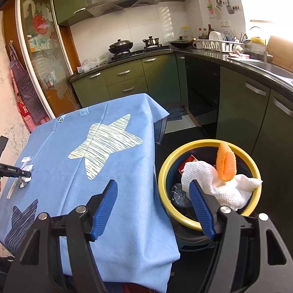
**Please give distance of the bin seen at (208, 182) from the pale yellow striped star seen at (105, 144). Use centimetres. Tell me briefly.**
Just about 25.8 cm.

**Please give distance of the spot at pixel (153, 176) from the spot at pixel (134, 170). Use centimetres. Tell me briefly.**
Just about 4.6 cm.

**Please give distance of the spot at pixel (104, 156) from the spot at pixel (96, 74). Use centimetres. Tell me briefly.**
Just about 143.2 cm.

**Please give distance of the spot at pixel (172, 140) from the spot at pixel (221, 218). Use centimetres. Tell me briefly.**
Just about 129.9 cm.

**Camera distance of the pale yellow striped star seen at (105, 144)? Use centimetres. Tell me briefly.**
34.7 cm from the camera.

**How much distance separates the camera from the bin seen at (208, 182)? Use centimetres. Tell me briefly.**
Close to 21.7 cm.

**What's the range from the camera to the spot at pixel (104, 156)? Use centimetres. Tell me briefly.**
Estimated at 31.3 cm.

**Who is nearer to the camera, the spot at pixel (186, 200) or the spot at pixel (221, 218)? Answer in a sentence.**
The spot at pixel (221, 218) is closer.

